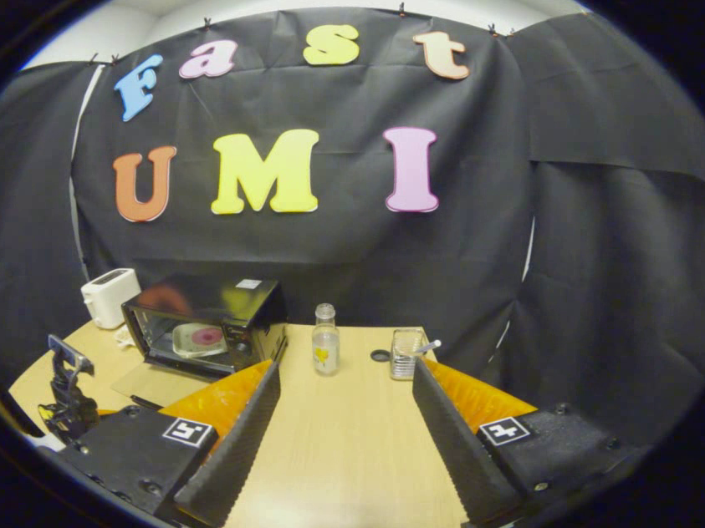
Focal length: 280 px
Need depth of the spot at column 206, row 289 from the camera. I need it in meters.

0.562 m

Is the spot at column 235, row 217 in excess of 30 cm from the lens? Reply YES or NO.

YES

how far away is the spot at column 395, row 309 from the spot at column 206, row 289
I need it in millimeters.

557 mm

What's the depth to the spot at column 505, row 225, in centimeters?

75.0 cm

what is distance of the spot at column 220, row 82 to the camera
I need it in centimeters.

63.6 cm

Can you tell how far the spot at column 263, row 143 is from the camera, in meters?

0.716 m

